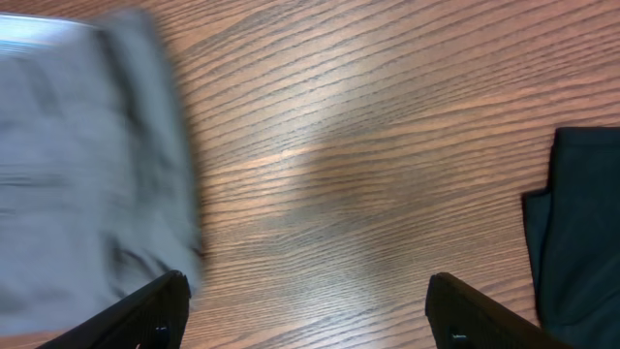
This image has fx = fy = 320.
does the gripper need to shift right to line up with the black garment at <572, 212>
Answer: Yes
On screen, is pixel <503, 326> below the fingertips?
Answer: Yes
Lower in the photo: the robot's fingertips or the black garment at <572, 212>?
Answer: The robot's fingertips
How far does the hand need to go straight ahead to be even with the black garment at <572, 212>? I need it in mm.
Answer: 153 millimetres
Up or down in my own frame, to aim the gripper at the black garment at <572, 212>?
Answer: Down
